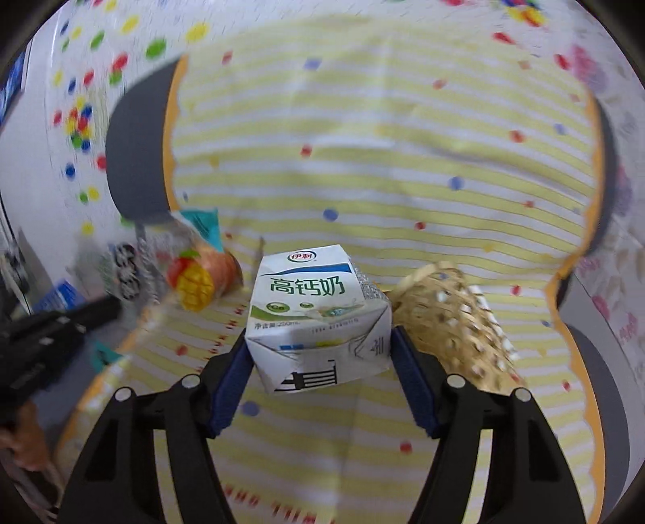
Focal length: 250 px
Seen from the camera, the spot at pixel <274, 292> lies at a depth of 0.12 meters.
Comparing how far the spot at pixel <237, 283> and the spot at pixel <451, 339> are from the camera, the farther is the spot at pixel <237, 283>.
Of the woven basket at <456, 323> and the spot at pixel <352, 218>, the one in front from the camera's view is the woven basket at <456, 323>.
From the woven basket at <456, 323> to the spot at pixel <352, 218> it is 0.15 meters.
Relative to the camera, the spot at pixel <340, 177> sits at a depth of 0.23 meters.
Given the spot at pixel <471, 423> and the spot at pixel <161, 446>, the farther one from the lens is the spot at pixel <161, 446>.
